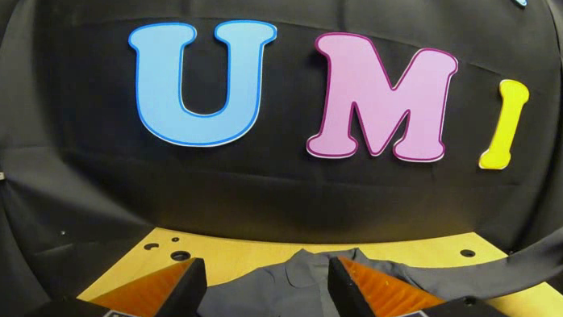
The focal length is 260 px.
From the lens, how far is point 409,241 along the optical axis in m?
0.719

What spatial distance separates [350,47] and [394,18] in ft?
0.494

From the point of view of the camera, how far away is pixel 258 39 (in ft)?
1.601

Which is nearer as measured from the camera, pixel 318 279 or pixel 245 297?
pixel 245 297

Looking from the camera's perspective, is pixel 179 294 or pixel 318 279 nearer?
pixel 179 294

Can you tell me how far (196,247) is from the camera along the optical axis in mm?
651

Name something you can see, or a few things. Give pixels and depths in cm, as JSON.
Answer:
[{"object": "yellow table", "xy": [237, 254], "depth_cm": 64.4}]

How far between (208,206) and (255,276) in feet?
0.793

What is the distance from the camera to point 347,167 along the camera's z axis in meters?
0.589

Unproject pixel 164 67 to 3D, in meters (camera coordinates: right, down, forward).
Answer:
(-0.256, -0.226, 0.493)

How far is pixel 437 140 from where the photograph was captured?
0.564 m

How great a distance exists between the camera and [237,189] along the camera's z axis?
2.026 feet

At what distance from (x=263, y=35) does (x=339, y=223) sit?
0.551 meters

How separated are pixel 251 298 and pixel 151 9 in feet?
2.463

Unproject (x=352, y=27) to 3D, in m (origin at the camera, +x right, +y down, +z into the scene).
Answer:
(0.159, -0.323, 0.482)

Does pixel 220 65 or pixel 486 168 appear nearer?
pixel 220 65

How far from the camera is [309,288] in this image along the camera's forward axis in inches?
20.03

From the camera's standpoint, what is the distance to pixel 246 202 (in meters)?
0.638
